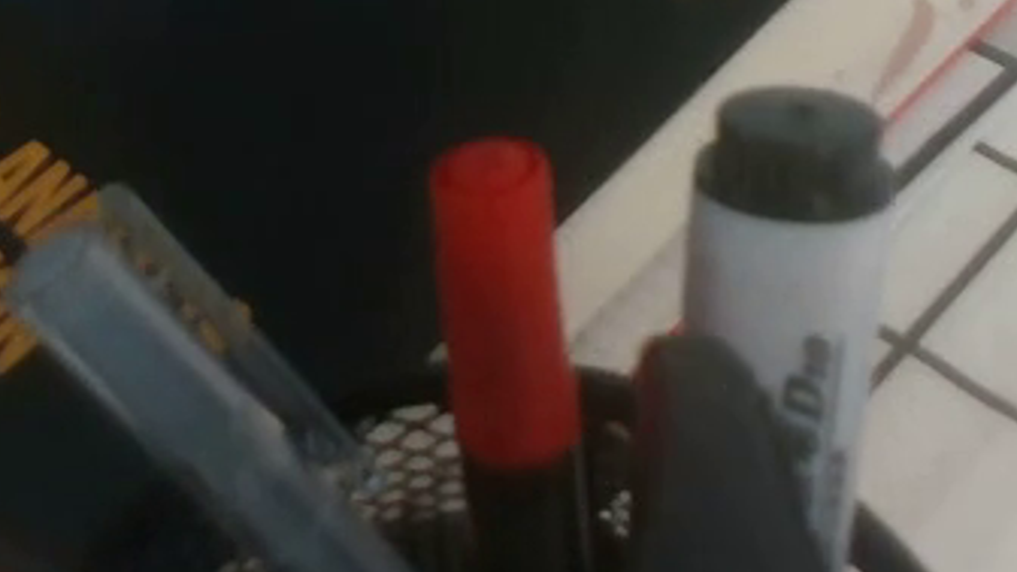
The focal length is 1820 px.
is there a red-capped pen here
True or false?
true

How much jaw opening does the black cap at (797,158) require? [mm] Digits only.
13

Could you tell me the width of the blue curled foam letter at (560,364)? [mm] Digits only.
not found

